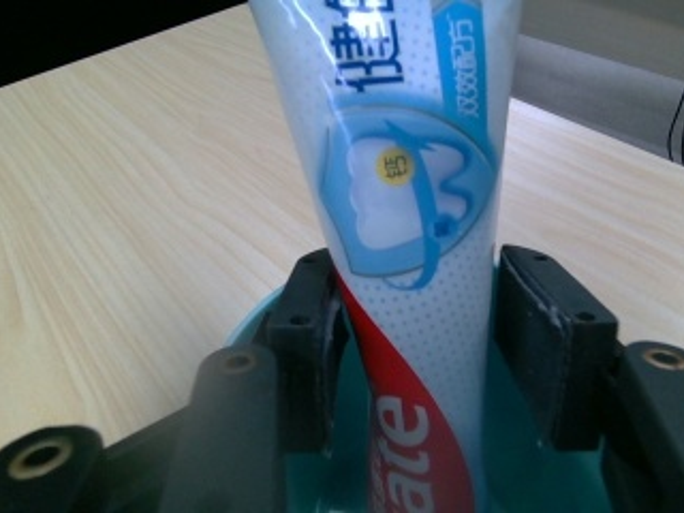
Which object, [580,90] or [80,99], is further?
[580,90]

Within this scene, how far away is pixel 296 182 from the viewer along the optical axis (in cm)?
30.4

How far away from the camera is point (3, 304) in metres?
0.258

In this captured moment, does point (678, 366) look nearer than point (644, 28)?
Yes

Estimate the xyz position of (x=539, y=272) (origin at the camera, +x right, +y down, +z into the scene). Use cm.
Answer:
(3.7, 0.3, 8.4)

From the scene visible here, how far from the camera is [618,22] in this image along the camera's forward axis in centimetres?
114.3

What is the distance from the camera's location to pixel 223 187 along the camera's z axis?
12.16 inches

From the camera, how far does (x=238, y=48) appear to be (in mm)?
452

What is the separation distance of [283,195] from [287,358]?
0.233m

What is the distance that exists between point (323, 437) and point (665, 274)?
0.746 ft

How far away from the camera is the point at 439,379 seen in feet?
0.224

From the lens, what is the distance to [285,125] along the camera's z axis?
352 millimetres

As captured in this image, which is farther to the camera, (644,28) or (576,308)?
(644,28)

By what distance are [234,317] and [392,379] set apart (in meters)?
0.176

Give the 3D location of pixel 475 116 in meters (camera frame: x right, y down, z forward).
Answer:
(0.017, -0.018, 0.059)

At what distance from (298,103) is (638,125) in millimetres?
1594

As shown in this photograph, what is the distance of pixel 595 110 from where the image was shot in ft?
4.589

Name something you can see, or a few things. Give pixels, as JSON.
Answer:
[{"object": "teal cup", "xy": [255, 317]}]
